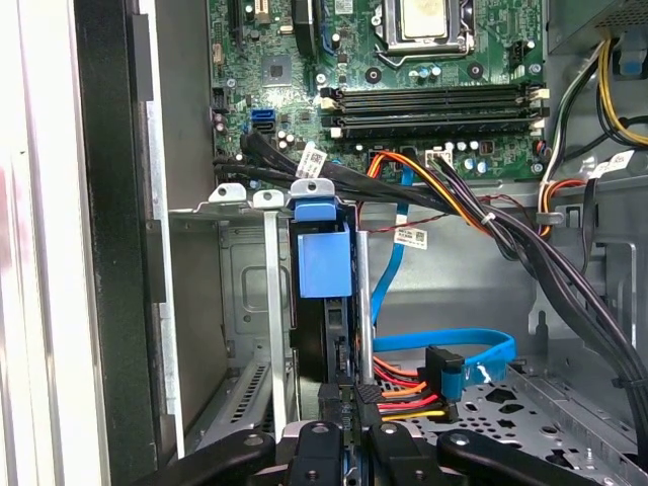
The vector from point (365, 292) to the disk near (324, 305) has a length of 1.9 centimetres.
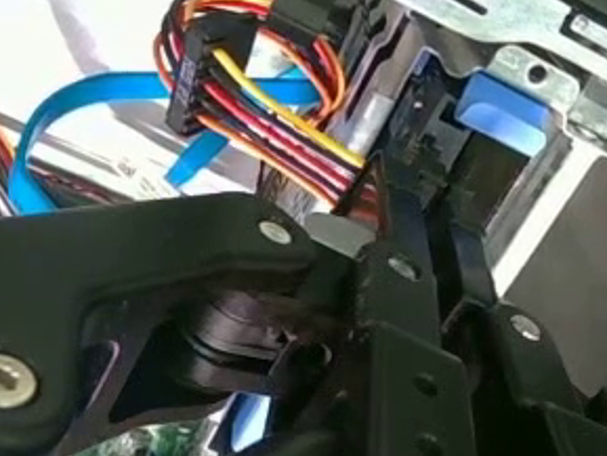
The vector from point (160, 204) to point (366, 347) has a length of 3.2 centimetres.
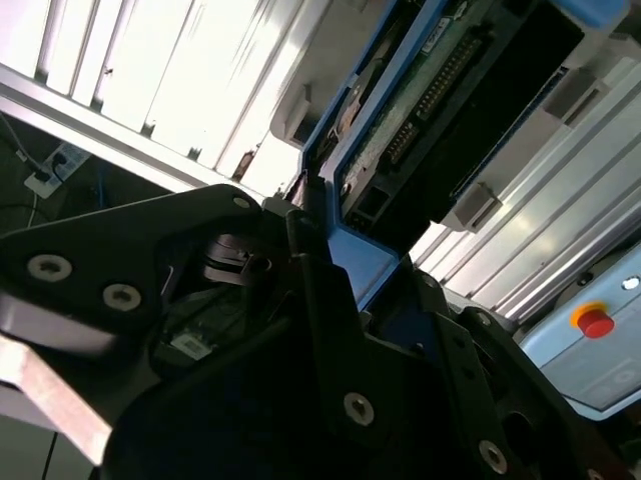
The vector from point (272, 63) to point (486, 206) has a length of 20.9 centimetres.
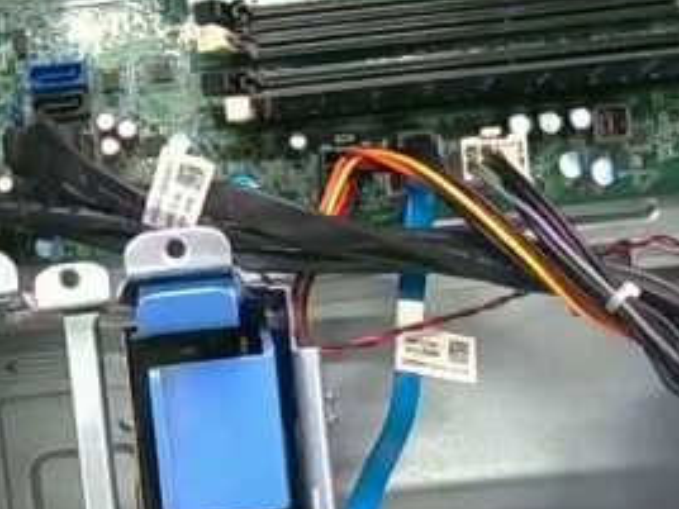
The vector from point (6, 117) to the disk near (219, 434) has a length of 17.5 centimetres.
